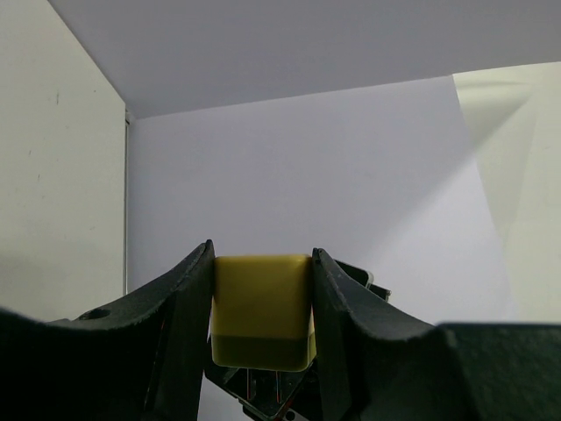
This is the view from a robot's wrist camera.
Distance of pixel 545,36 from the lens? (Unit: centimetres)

I'd estimate 83.8 cm.

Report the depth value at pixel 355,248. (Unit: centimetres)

It's roughly 80.0 cm from the lens.

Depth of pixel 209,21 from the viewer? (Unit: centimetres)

The camera is 67.3 cm from pixel 209,21.

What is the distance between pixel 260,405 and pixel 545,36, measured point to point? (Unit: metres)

Estimated: 1.070 m.

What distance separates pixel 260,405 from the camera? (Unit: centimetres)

Approximately 21.3 cm.

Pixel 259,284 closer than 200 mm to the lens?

yes

